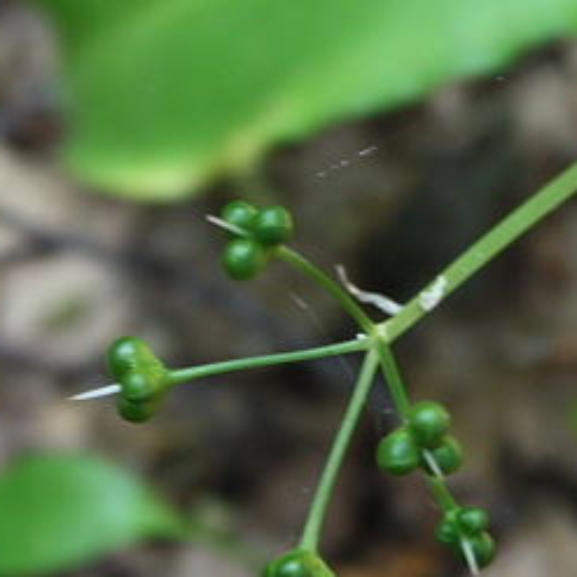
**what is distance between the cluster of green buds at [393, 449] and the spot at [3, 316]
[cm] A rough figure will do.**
Roughly 17 cm in a straight line.

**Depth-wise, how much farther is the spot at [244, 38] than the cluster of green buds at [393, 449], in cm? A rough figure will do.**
That's about 10 cm.

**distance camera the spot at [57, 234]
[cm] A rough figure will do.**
Approximately 38 cm.

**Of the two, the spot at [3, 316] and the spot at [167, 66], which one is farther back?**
The spot at [3, 316] lies farther out.

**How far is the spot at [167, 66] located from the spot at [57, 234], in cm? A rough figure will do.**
Close to 6 cm.

